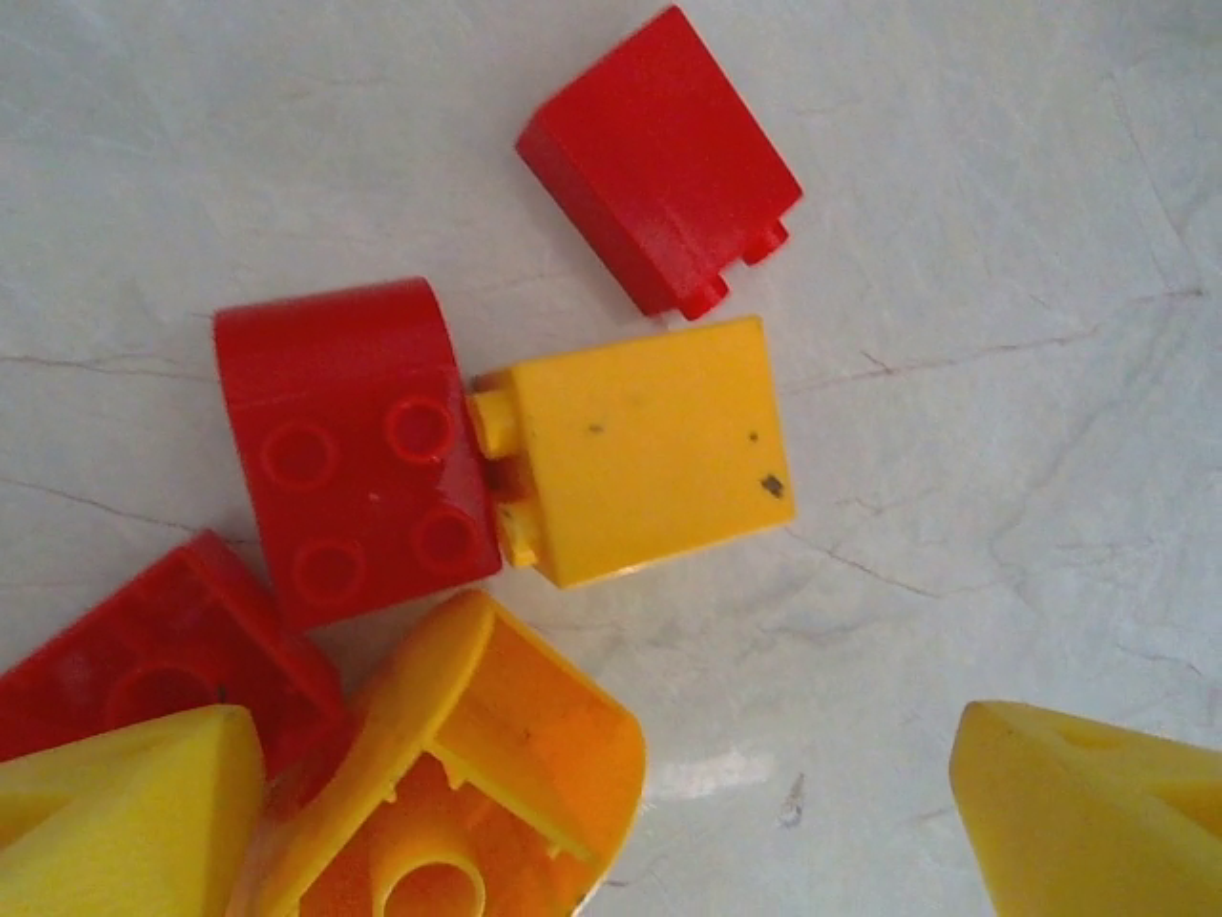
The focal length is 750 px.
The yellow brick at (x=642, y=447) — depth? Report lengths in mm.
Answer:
104
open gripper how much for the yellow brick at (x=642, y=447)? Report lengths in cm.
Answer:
4.2
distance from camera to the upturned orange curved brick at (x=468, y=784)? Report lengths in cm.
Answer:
9.5
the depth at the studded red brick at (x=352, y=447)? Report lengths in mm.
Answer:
101
